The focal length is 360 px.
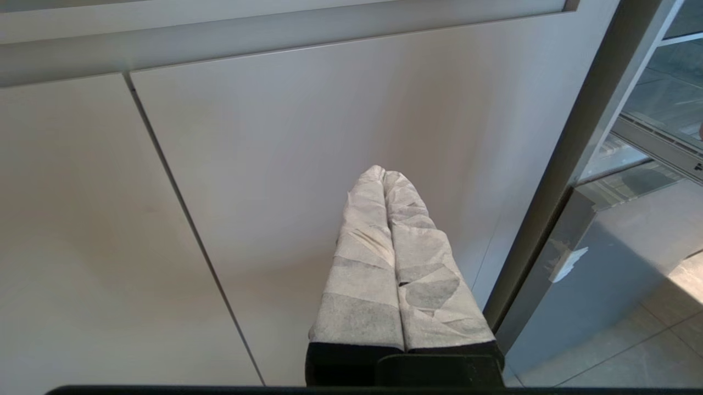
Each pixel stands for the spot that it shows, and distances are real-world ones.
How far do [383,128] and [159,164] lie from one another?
21.3 cm

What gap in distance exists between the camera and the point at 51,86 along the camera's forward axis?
243 millimetres

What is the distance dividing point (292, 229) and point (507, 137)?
11.81 inches

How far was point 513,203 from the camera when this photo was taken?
23.20 inches

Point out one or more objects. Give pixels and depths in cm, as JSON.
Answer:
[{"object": "pale cabinet door", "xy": [329, 137], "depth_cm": 35.5}]

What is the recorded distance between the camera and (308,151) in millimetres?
357

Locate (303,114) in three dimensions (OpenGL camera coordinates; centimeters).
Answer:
(-3.9, 7.8, -32.8)

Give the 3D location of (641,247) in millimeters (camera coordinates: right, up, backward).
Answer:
(591, -97, -712)

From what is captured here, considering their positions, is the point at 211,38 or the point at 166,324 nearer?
the point at 211,38

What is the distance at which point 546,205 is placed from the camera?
62.3cm

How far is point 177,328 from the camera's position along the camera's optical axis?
1.484 ft

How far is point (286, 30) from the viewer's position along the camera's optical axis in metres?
0.279

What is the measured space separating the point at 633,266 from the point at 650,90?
454 mm

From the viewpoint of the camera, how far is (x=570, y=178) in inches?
22.48

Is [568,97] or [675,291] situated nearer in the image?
[568,97]

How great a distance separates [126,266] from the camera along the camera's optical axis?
36.0cm

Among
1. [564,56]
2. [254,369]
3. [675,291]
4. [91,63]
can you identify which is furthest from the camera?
[675,291]

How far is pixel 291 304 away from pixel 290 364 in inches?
7.10
